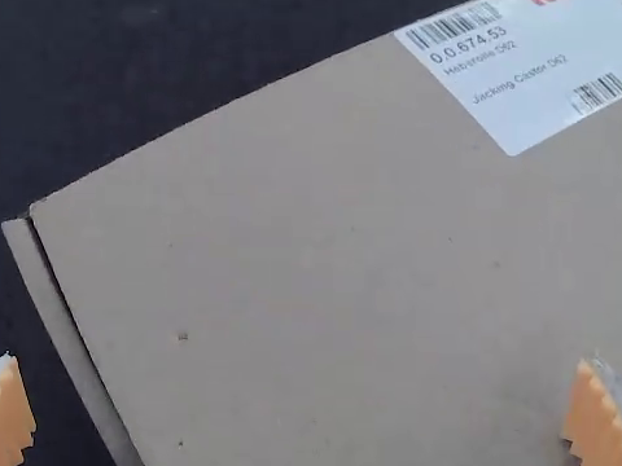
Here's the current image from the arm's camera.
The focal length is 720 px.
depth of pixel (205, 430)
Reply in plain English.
From where the picture was taken, pixel (205, 430) is about 132 mm away.
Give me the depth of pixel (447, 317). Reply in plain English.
Looking through the camera, pixel (447, 317) is about 145 mm away.
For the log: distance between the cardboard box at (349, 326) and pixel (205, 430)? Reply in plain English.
The distance from the cardboard box at (349, 326) to pixel (205, 430) is 35 mm.
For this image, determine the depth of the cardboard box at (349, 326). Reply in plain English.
The scene depth at the cardboard box at (349, 326) is 143 mm.
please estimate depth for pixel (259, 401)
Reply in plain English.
Pixel (259, 401) appears at a camera distance of 135 mm.
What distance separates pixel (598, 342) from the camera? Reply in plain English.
Pixel (598, 342) is at a depth of 144 mm.
